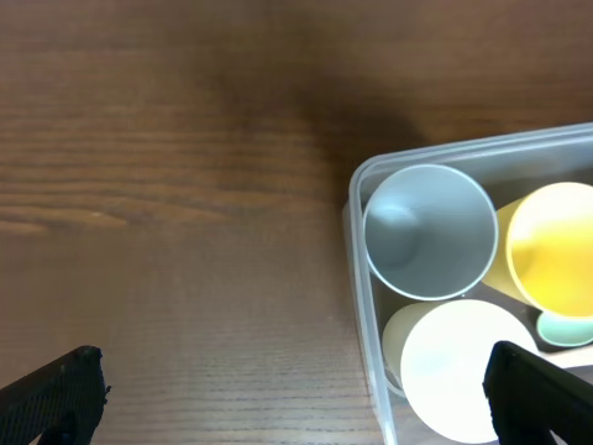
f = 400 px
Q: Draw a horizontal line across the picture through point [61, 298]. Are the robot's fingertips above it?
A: no
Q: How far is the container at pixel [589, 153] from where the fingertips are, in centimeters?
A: 26.2
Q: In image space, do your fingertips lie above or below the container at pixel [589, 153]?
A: below
